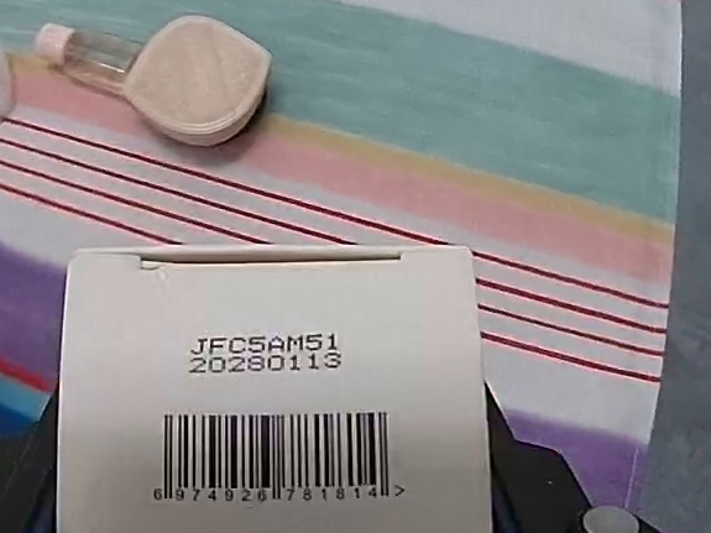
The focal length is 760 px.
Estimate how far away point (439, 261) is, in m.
0.09
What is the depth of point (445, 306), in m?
0.09
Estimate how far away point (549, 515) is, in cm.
8.0
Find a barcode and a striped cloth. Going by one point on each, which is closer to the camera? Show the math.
Barcode: pixel (313, 451), depth ~ 8.2 cm
Striped cloth: pixel (479, 72), depth ~ 38.7 cm
Comparison: 8.2 < 38.7
Closer to the camera: barcode
